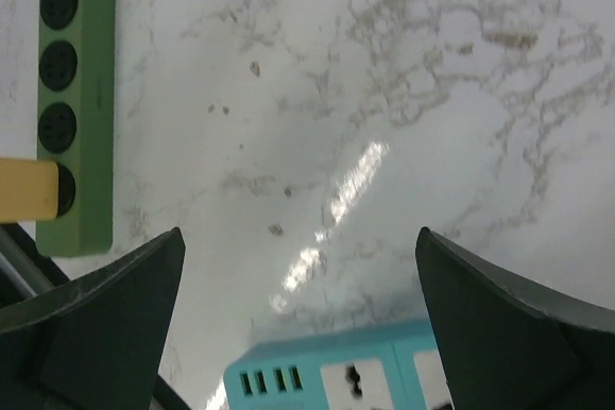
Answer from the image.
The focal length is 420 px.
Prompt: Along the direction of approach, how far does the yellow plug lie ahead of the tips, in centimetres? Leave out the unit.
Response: 8.6

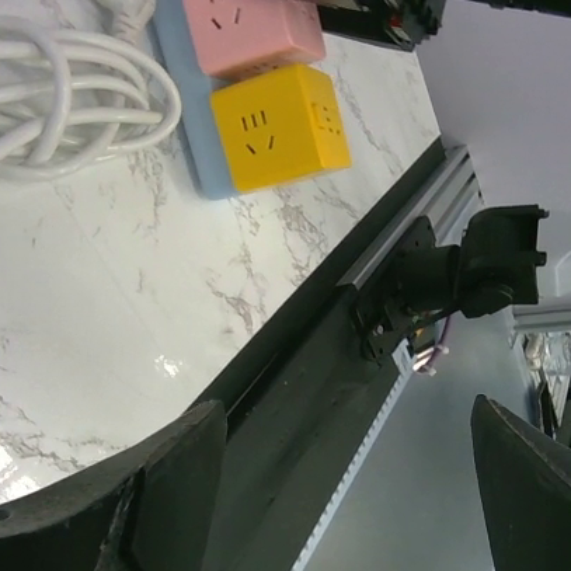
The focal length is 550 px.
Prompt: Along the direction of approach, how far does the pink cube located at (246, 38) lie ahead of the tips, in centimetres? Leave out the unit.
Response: 24.1

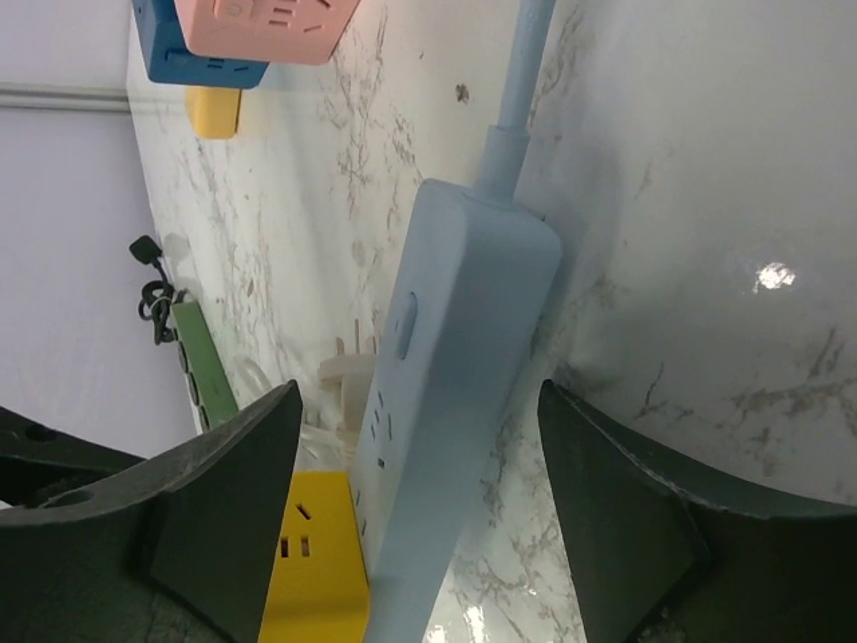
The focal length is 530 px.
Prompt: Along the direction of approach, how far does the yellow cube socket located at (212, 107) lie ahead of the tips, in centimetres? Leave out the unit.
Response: 24.7

